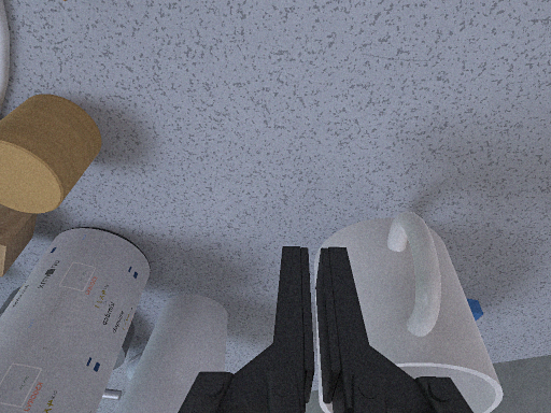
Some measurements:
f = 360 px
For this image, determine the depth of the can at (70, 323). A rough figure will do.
~19 cm
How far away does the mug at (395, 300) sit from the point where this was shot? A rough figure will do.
~18 cm
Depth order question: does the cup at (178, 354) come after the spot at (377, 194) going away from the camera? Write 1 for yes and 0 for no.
1
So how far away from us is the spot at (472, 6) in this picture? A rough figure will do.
~14 cm
